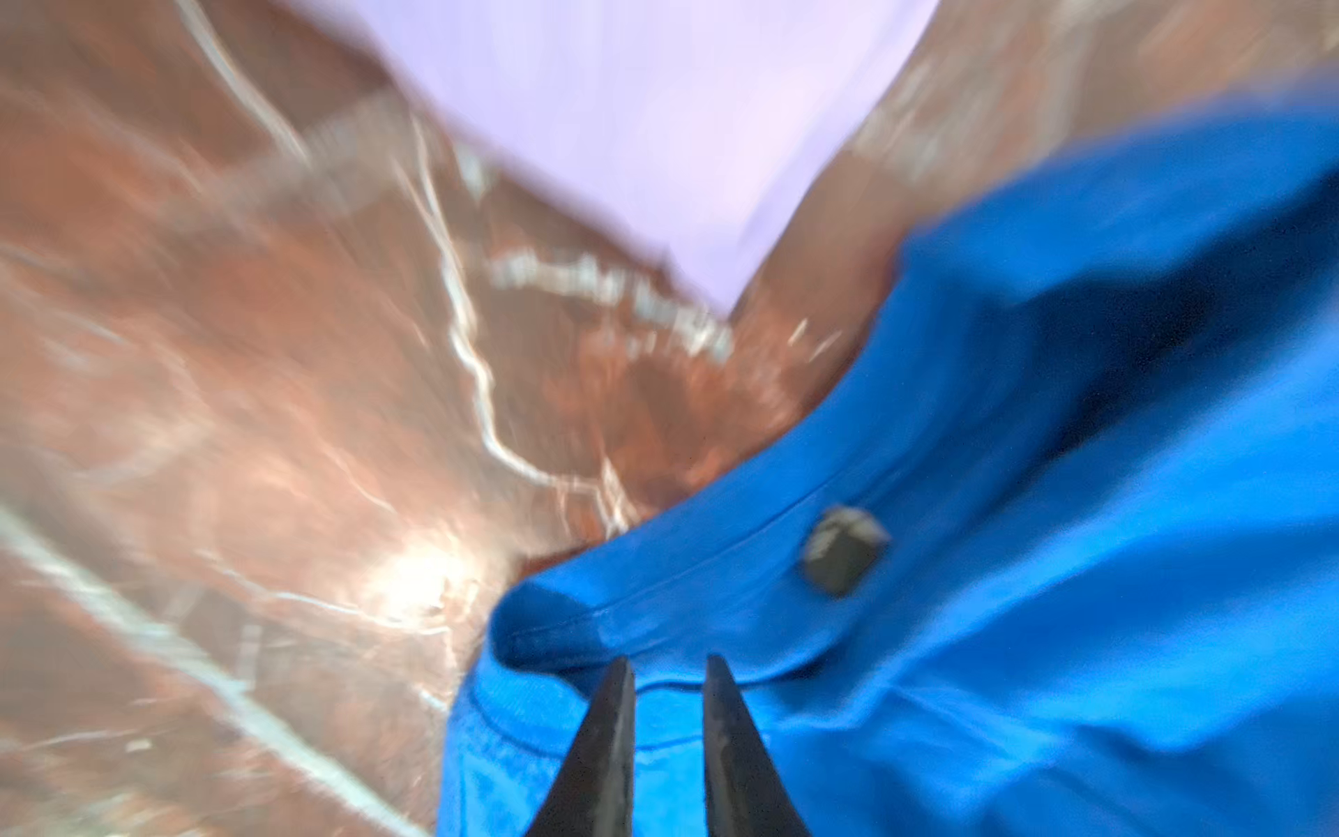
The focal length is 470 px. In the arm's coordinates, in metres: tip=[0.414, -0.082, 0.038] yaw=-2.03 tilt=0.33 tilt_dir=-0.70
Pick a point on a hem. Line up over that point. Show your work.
Hem: pixel (709, 528)
Where the gripper would land: (655, 624)
Error right in the picture ≈ 0.014 m
Error up in the picture ≈ 0.022 m
Picture right, in the arm's axes = (cos(yaw), sin(yaw)) = (cos(-2.03), sin(-2.03)) = (-0.443, -0.896)
Picture up, in the arm's axes = (-sin(yaw), cos(yaw)) = (0.896, -0.443)
Move = error right × picture right + error up × picture up = 0.014 × (-0.443, -0.896) + 0.022 × (0.896, -0.443) = (0.014, -0.022) m
Target = tip + move = (0.414, -0.082) + (0.014, -0.022) = (0.428, -0.104) m
Length of the move = √(0.014² + (-0.022)²) = 0.026 m
Lined up before moving (within 0.02 m)? 0.026 ≥ 0.02, so no
